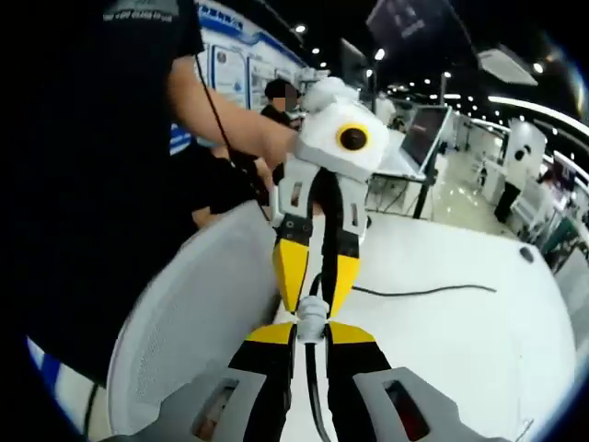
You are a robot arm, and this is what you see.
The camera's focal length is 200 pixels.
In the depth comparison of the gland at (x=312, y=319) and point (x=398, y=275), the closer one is the gland at (x=312, y=319).
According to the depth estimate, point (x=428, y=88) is 332.2 cm from the camera.
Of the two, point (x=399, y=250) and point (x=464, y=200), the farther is point (x=464, y=200).
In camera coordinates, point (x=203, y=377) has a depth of 4.6 cm.
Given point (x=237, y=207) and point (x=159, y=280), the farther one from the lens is point (x=237, y=207).
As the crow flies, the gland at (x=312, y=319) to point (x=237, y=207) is 26.6 cm.
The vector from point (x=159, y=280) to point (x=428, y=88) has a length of 600.3 cm.
